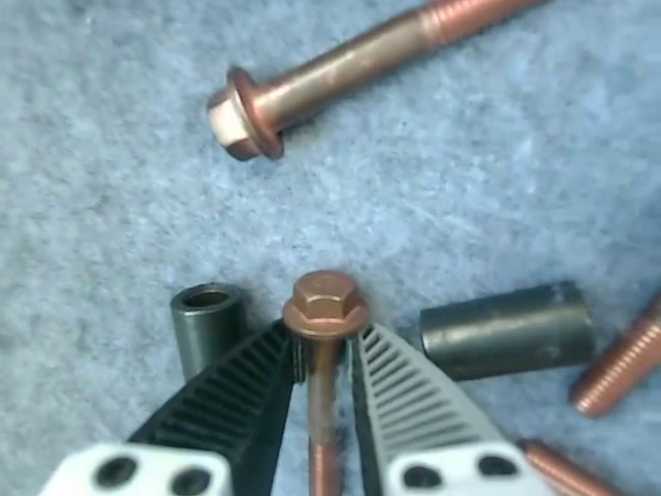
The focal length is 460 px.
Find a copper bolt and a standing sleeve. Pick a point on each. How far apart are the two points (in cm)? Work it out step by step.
Copper bolt: at (325, 307), depth ≈ 10.4 cm
Standing sleeve: at (207, 327), depth ≈ 10.9 cm
Offset across the image ≈ 2.8 cm
Depth offset = 10.9 − 10.4 = 0.5 cm
Total distance = √(offset across the image² + depth offset²) = √(2.8² + 0.5²) = 2.8 cm
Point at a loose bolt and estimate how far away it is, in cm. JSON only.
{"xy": [341, 73], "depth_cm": 8.8}
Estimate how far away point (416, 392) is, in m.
0.09
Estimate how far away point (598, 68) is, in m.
0.09
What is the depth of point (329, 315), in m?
0.10
